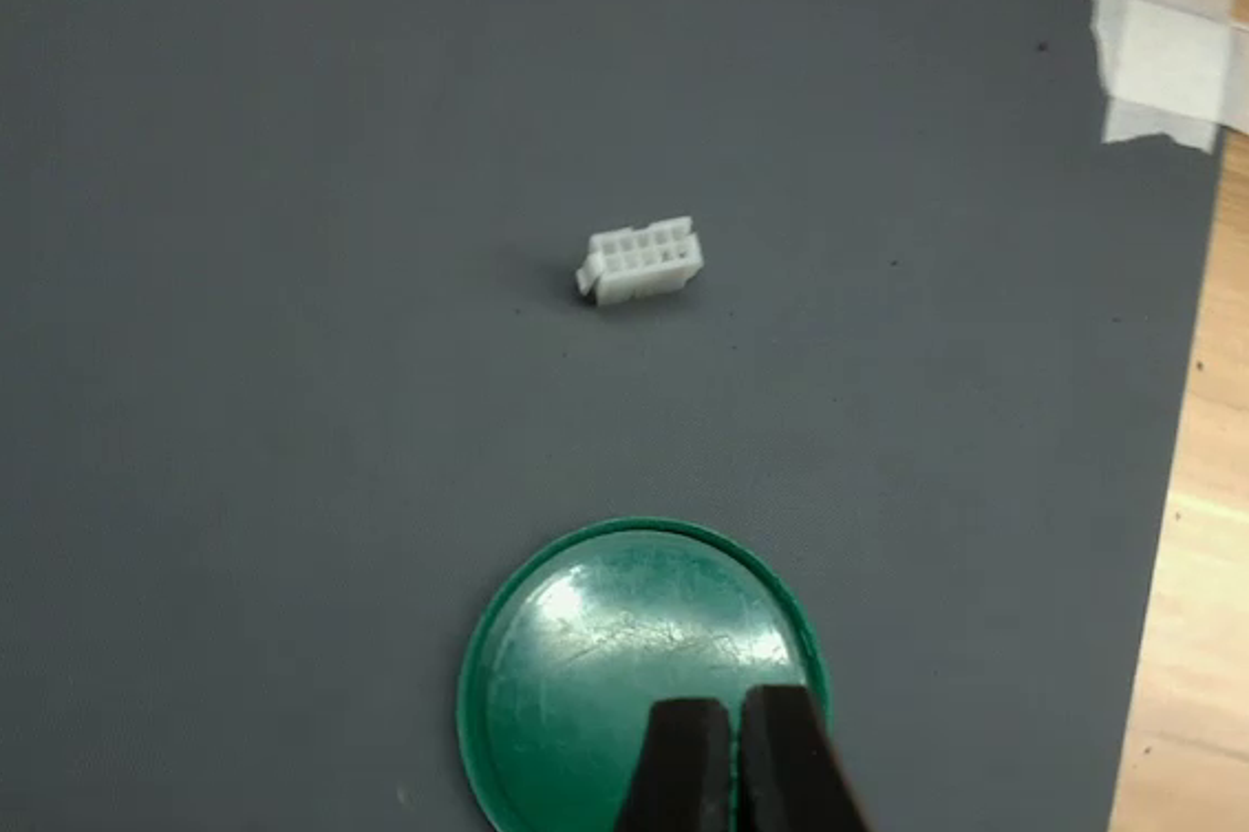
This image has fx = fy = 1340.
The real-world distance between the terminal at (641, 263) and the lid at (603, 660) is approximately 9.3cm.
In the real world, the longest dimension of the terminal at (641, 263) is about 3.0cm.
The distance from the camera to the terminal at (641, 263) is 31.2cm.
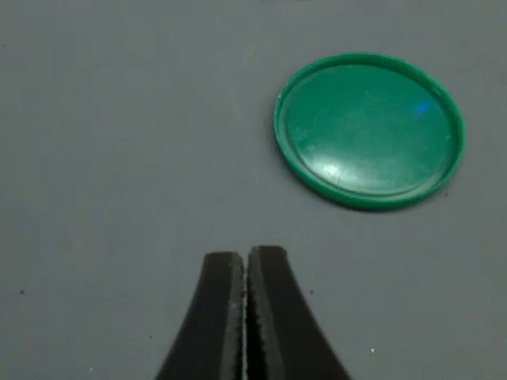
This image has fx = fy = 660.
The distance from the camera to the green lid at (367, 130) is 30.4cm.
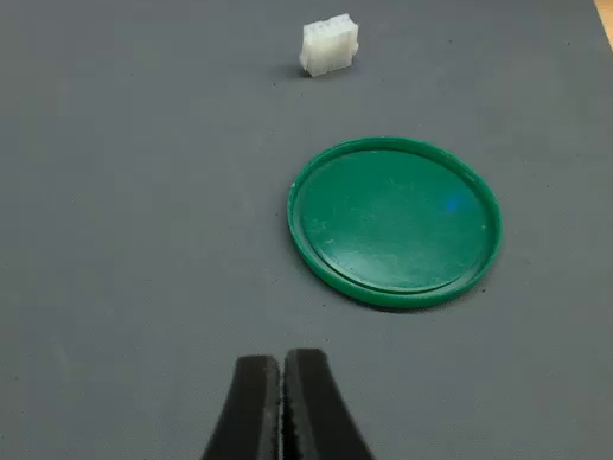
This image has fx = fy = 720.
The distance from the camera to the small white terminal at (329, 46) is 34.9cm.
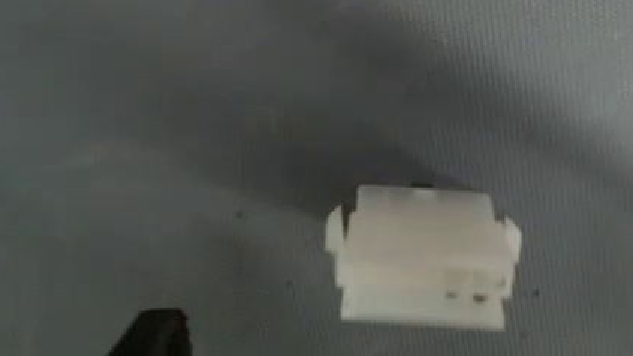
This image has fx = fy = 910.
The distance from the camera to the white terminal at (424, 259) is 12.9cm.
